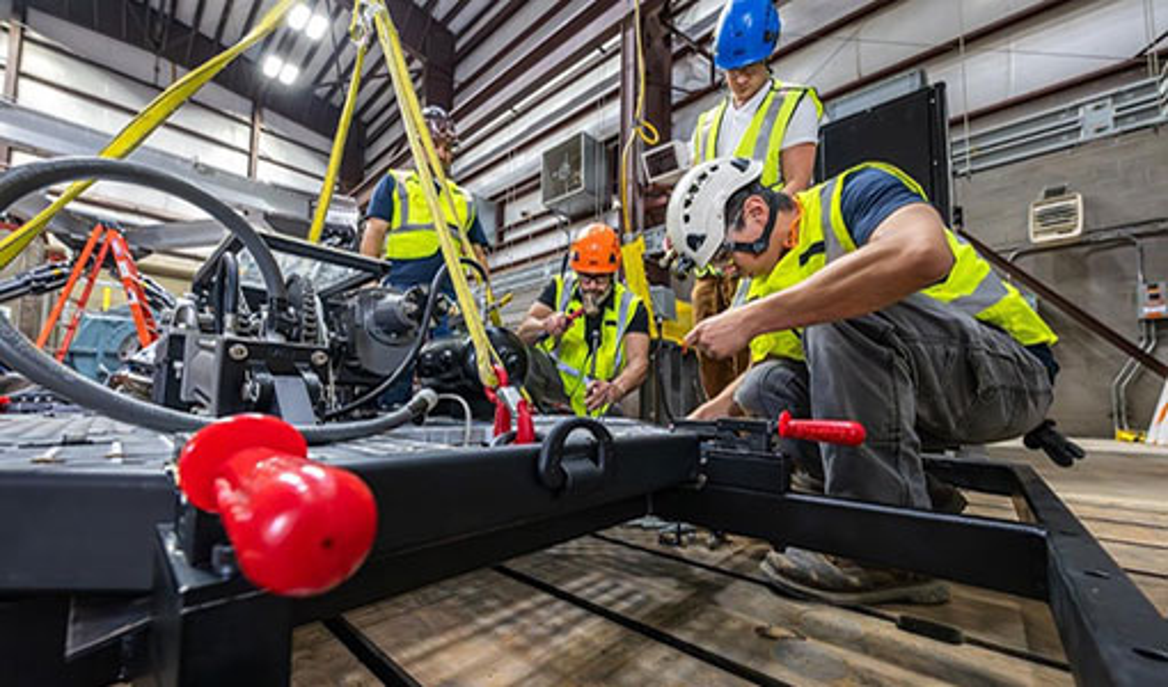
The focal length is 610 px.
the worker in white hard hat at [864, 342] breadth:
22 inches
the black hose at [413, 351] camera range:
41 inches
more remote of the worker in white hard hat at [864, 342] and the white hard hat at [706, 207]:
The white hard hat
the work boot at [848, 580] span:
11 inches
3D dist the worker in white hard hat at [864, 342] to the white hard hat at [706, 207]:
16 inches
